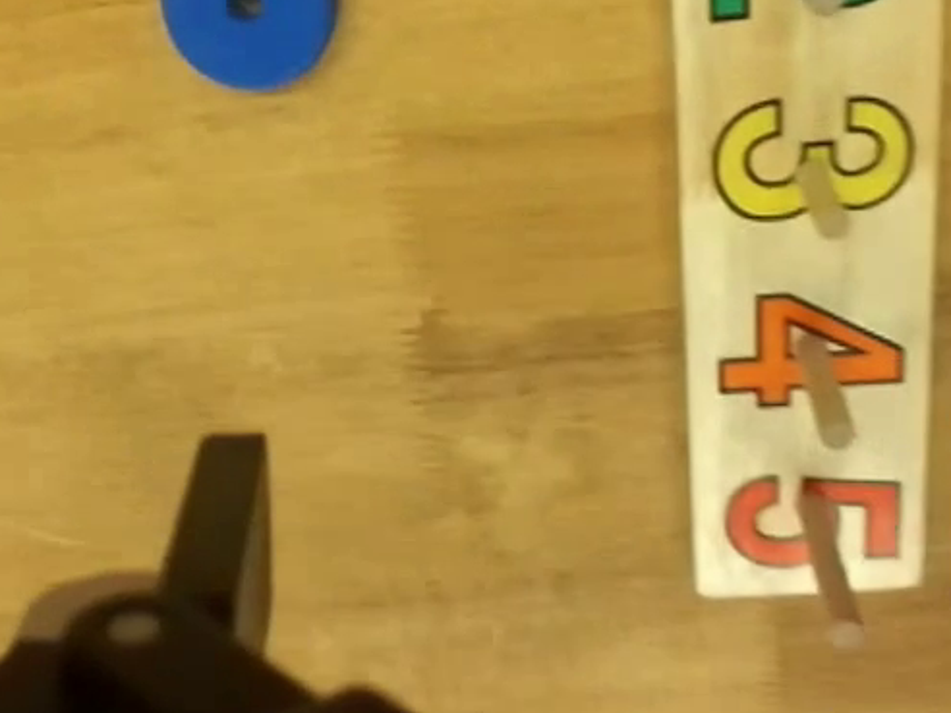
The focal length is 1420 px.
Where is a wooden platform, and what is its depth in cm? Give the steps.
Pixel: (805, 58)
Endpoints: (675, 114), (940, 114)
Span in the image = 940 - 675 = 265 px
Actual span ~ 5.6 cm
Distance from the camera = focal length * actual span / span in the image = 1420 * 5.6 / 265 = 30.0 cm
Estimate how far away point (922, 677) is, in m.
0.369
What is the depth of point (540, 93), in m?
0.317
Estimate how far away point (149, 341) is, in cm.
35.4
